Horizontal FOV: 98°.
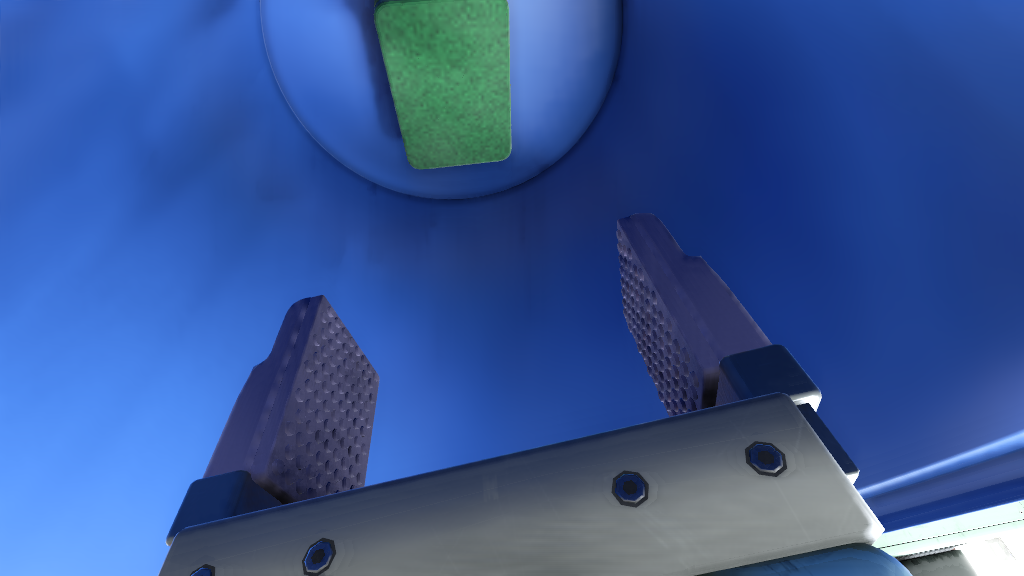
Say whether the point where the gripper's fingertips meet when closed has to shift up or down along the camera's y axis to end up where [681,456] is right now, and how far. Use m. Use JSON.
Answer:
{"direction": "down", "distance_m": 0.017}

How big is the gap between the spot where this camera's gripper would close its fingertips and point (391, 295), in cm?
16.5

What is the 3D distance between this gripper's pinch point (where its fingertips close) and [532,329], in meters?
0.155

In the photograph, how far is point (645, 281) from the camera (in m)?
0.102

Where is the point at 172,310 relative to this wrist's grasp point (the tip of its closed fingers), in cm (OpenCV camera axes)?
(-12.0, 0.3, 3.7)

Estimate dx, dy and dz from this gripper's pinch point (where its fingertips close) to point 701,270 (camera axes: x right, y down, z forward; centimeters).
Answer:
(4.8, -0.9, -3.6)

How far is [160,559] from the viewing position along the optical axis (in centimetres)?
14.9

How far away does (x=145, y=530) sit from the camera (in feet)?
0.481

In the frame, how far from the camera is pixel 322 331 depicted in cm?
11.5

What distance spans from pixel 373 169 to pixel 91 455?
0.223m

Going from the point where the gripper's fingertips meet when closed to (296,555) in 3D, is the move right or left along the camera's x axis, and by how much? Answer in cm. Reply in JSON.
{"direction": "left", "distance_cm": 2.2}

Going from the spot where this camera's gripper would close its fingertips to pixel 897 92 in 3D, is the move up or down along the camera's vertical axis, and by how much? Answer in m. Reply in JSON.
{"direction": "up", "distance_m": 0.052}

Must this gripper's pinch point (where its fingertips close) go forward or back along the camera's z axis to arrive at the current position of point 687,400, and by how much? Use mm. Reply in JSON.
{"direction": "back", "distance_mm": 39}

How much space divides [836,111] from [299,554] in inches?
6.70

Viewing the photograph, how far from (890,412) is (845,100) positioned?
0.104m

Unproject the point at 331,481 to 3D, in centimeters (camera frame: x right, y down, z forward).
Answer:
(-4.2, 4.5, 10.2)

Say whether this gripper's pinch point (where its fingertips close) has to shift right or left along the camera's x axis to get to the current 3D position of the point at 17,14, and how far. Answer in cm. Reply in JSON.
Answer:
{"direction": "left", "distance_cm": 6.7}

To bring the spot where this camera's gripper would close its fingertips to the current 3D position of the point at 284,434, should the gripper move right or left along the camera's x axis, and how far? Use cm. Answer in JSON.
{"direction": "left", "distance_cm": 3.8}

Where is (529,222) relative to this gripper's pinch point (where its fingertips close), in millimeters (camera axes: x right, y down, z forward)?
(21, -53, 191)

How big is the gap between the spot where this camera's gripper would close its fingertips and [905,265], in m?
0.126
